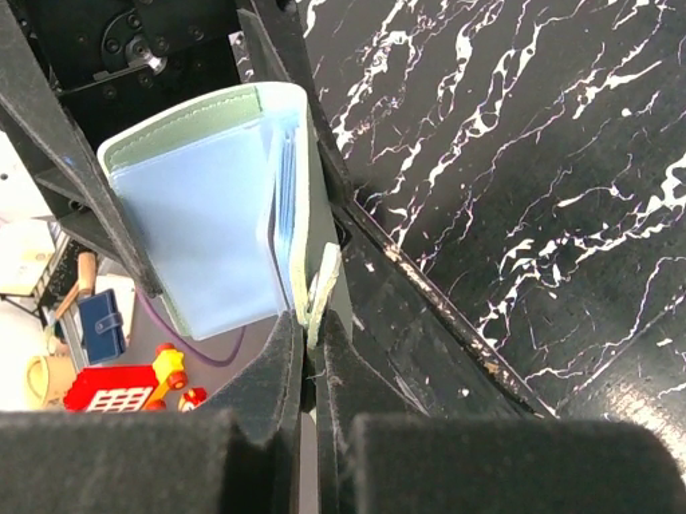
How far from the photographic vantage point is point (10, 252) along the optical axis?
0.950 metres

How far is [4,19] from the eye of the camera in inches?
6.39

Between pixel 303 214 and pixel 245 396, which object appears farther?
pixel 303 214

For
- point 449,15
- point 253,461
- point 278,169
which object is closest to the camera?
point 253,461

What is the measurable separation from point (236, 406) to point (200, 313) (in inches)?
4.31

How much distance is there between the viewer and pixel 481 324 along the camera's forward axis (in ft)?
1.431

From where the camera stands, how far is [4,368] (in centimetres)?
242.1

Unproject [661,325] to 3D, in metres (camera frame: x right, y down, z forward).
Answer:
(0.211, 0.046, 0.356)

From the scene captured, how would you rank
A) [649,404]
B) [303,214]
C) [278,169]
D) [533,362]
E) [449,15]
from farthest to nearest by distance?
[449,15]
[533,362]
[649,404]
[278,169]
[303,214]

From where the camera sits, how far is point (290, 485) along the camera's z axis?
5.0 cm

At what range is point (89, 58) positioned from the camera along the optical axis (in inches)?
7.84

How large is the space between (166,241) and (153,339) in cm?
63.3

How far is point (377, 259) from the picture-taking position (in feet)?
1.693

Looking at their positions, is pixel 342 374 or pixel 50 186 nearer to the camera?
pixel 342 374

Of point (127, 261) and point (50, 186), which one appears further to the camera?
point (50, 186)

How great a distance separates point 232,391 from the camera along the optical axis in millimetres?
87

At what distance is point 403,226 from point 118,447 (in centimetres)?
47.1

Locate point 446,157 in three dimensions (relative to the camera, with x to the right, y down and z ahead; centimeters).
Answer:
(9.3, -9.0, 47.7)

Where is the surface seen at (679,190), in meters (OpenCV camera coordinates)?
(0.225, -0.044, 0.359)

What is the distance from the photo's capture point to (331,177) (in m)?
0.189

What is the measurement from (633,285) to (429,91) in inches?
9.74

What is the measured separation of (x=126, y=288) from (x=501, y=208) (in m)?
0.601

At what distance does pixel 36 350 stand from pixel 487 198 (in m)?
2.816
